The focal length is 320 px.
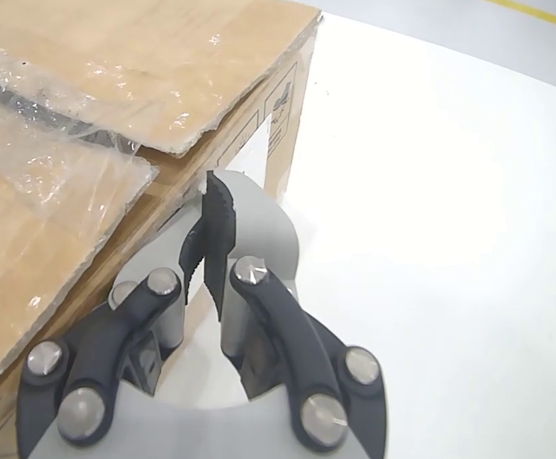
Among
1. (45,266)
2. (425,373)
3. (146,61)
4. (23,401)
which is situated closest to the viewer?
(23,401)

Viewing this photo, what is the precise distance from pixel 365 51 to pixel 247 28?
0.317m

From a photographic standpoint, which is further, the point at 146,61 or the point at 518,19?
the point at 518,19

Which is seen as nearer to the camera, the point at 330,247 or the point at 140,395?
the point at 140,395

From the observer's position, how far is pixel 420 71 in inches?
15.31

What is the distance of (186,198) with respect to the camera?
0.370 feet

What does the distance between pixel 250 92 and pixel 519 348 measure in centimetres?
26.2

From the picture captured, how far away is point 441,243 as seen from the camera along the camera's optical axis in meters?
0.289

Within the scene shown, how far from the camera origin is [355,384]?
0.073 m

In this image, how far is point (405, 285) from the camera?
0.270 metres

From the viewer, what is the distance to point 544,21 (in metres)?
1.629

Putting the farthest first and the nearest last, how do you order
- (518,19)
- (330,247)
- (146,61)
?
(518,19) > (330,247) > (146,61)

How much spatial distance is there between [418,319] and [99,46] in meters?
0.270

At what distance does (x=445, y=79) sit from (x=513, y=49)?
1.526 meters

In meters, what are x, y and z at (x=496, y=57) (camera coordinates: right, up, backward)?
(0.937, 0.732, -1.449)

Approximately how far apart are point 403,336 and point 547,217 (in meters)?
0.177

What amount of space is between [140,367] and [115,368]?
0.013m

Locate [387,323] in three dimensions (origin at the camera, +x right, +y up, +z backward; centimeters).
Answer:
(7.7, -6.8, -25.6)

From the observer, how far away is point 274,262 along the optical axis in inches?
3.91

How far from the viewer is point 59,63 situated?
0.396ft

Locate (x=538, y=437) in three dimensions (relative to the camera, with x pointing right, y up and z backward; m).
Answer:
(0.166, -0.133, -0.233)

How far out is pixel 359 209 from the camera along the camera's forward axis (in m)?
0.298
